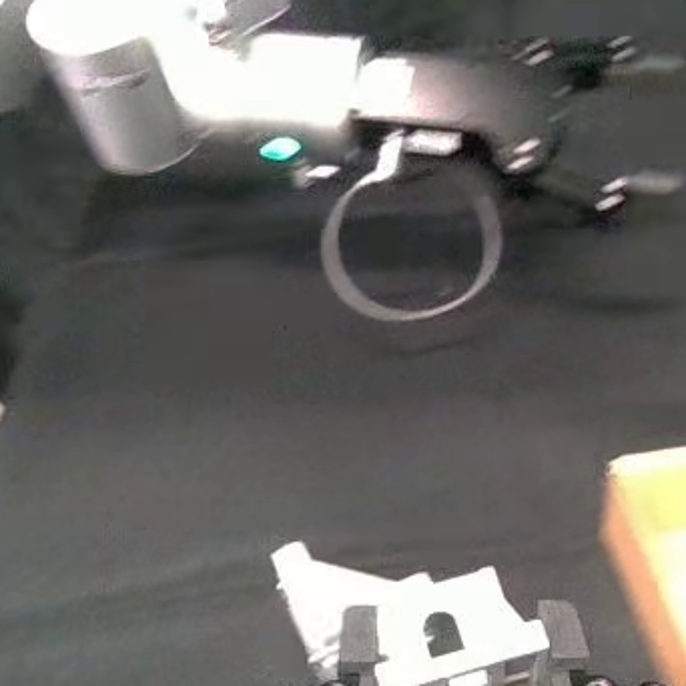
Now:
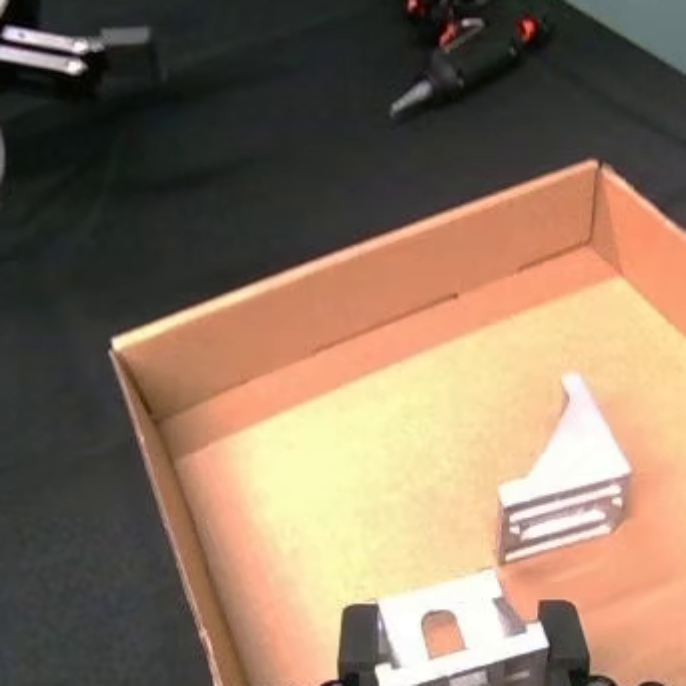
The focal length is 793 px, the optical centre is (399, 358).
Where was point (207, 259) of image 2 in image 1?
[648, 389]
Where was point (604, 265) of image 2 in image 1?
out of view
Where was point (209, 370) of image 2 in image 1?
[681, 504]
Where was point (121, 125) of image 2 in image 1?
[554, 239]
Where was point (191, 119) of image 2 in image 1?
[620, 247]
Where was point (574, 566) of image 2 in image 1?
out of view
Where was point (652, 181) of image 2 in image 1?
out of view
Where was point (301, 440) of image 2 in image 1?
out of view
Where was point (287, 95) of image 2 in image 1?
out of view
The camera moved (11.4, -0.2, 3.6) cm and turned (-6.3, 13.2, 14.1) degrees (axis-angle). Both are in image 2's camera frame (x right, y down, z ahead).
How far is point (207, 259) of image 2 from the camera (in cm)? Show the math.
Same point in image 1: (648, 389)
Lens distortion: small
Without the rotation = (648, 389) rotated by (6.3, -13.2, -14.1) degrees = (450, 265)
Disparity in x = 450 − 207 = 243 px
Pixels from centre = 450 − 399 = 51 px
Depth = (focal length × move right − pixels from centre × move ahead) / disparity = (793 × 11.4 − 51 × 3.6) / 243 = (9040.2 − 183.6) / 243 = 8856.6 / 243 = 36.4 cm
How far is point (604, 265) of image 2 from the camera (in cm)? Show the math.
Same point in image 1: out of view, so can't triangulate
Depth by eye ≈ 33.7 cm
